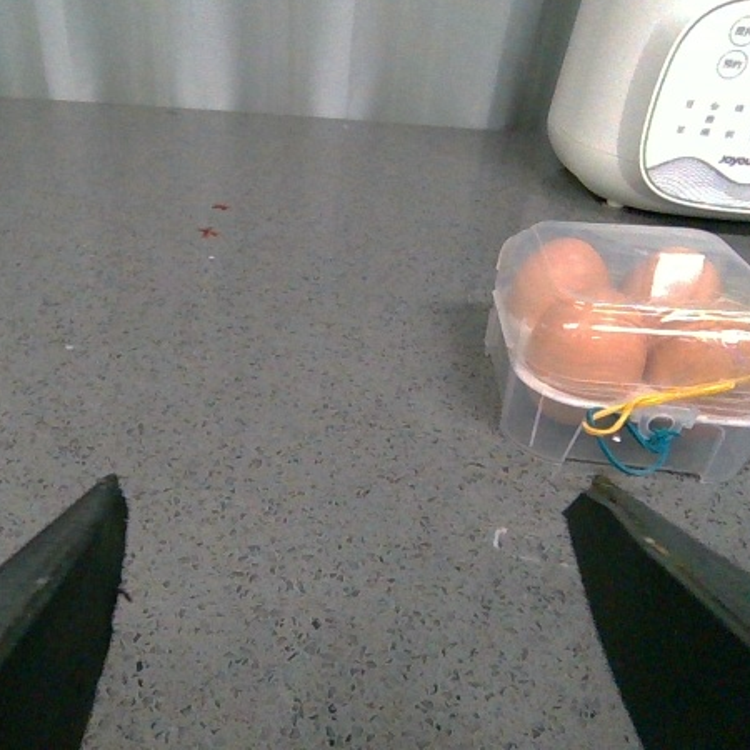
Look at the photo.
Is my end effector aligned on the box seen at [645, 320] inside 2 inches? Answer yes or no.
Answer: no
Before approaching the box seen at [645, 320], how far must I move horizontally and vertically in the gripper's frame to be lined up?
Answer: 4.8 inches to the right, 1.5 inches down
